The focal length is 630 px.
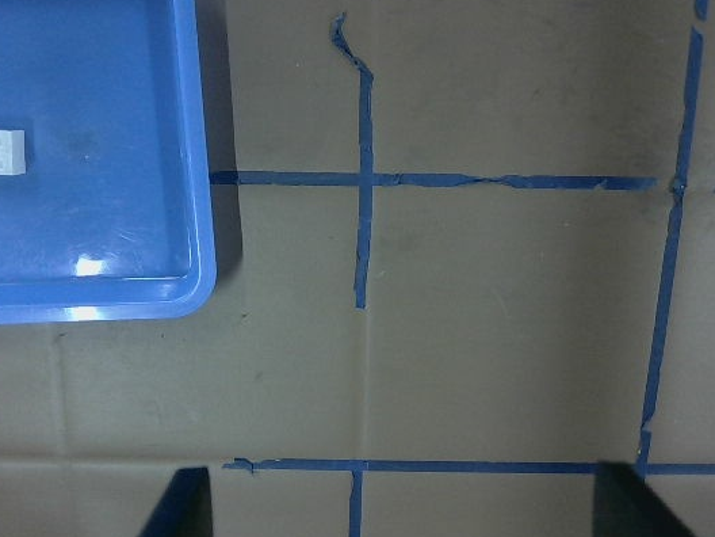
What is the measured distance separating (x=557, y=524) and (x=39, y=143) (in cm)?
52.4

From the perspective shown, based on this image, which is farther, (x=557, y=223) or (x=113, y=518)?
(x=113, y=518)

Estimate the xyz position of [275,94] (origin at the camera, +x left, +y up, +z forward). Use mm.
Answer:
(60, 128, 457)

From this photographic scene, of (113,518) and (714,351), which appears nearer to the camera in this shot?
(714,351)

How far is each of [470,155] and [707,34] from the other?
0.625ft

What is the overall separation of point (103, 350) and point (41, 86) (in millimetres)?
208

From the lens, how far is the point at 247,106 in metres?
0.46

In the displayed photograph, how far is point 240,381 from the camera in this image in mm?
514

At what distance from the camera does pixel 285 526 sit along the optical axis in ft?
1.80

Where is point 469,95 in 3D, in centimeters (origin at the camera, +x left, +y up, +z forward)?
(-8.2, 12.7, 45.8)

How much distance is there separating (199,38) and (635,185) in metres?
0.34

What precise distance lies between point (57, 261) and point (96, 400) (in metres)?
0.12

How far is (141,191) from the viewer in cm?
47.4

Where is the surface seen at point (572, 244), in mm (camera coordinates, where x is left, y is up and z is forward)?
(-167, 19, 486)

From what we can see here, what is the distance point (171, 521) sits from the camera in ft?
0.40

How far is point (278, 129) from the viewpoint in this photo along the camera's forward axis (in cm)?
46.3

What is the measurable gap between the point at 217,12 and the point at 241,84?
0.05 m

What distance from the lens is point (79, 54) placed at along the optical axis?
0.45m

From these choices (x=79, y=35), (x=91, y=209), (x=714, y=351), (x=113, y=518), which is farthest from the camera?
(x=113, y=518)

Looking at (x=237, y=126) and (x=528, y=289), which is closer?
(x=237, y=126)

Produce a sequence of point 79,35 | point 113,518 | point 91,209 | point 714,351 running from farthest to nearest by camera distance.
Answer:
point 113,518 > point 714,351 > point 91,209 > point 79,35

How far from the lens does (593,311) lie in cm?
50.0

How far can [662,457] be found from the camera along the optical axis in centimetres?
53.3
